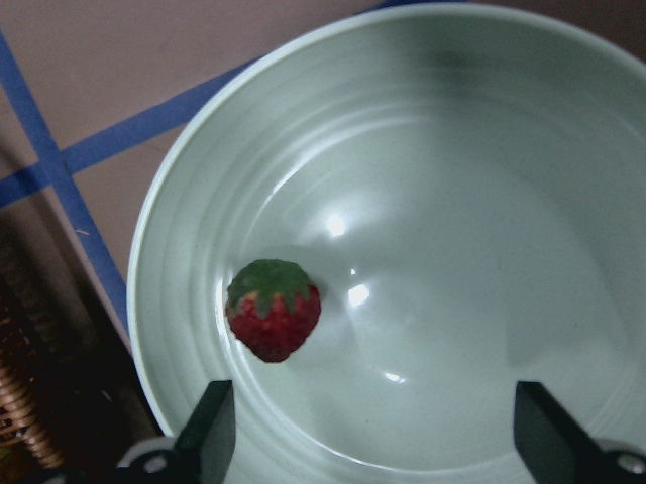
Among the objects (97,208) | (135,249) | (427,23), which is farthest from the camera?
(97,208)

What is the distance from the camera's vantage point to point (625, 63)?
12.5 cm

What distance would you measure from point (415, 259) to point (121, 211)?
11.3cm

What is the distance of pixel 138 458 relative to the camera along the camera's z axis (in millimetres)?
103

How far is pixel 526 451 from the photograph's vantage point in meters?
0.14

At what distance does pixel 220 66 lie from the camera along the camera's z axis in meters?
0.16

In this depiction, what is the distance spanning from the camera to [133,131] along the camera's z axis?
0.17 metres

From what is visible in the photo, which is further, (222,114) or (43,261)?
(43,261)

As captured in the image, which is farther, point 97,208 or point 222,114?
point 97,208

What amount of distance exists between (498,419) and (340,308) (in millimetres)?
73

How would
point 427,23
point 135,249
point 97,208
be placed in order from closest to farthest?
1. point 427,23
2. point 135,249
3. point 97,208

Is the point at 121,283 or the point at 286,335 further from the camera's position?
the point at 121,283

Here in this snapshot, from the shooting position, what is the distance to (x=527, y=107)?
143 millimetres

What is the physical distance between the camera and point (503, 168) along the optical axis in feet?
0.51

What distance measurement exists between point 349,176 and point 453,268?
4.9cm

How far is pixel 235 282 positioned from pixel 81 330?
79mm

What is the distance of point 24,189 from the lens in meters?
0.18

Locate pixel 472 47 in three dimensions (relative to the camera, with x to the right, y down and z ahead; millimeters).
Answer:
(42, -57, 135)

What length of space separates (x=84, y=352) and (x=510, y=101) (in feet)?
0.62

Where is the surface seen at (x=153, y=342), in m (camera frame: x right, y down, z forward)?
(-0.062, 0.035, 0.168)

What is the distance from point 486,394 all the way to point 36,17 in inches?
8.37

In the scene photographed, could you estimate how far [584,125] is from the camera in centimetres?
14.2

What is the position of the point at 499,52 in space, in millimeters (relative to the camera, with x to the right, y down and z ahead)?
(50, -55, 135)
